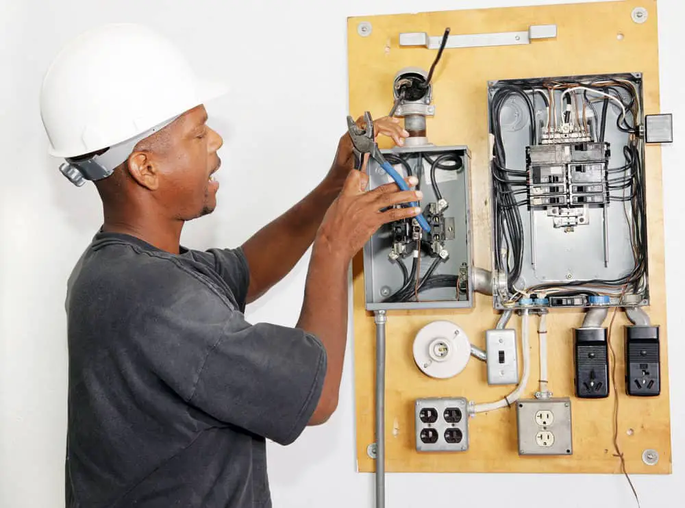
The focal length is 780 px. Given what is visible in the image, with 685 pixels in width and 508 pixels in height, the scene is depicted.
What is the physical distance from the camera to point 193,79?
135 cm

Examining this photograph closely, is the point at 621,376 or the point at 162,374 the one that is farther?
the point at 621,376

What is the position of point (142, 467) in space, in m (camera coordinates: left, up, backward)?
(0.31, -0.33, -1.20)

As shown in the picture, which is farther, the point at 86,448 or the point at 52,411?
the point at 52,411

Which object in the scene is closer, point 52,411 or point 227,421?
point 227,421

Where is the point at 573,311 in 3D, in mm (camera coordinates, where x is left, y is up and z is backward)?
(-489, -123, -1649)

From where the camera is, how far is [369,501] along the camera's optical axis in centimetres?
172

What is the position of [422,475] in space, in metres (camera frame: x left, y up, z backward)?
(-0.18, -0.48, -1.69)

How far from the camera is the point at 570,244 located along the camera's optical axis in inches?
64.9

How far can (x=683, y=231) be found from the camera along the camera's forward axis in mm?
1627

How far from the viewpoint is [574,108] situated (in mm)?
1643

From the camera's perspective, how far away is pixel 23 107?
1840 mm

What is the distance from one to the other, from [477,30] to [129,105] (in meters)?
0.81

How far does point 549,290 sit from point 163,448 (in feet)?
2.81

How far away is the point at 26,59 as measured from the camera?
184cm

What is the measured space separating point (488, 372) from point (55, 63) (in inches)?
40.4

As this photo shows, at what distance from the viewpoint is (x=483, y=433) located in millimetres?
1667

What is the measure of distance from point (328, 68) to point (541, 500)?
1.05m

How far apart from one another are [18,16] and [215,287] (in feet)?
3.43

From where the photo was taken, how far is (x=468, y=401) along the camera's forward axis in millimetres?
1664

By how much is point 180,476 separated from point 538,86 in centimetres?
106
